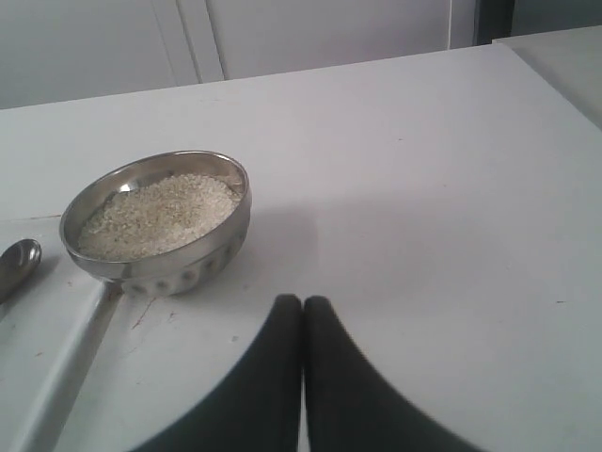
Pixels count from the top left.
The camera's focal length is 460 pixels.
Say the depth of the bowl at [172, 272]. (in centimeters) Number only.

31.5

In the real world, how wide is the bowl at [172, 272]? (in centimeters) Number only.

13.3

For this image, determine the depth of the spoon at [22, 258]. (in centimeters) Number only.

40.0

